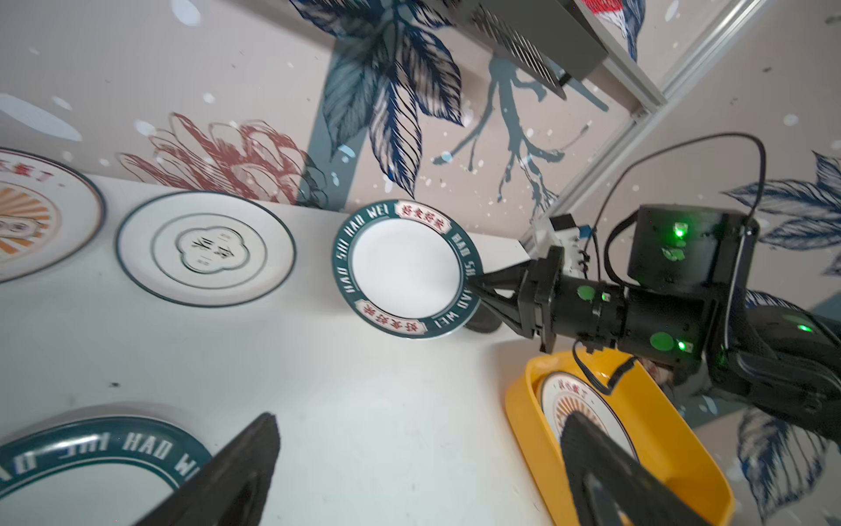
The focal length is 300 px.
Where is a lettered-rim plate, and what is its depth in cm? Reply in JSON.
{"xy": [427, 327], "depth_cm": 31.4}
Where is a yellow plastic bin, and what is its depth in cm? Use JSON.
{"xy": [670, 452], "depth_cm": 51.6}
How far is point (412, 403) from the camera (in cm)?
36.9
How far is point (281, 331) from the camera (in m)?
0.350
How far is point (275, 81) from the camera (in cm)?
38.7
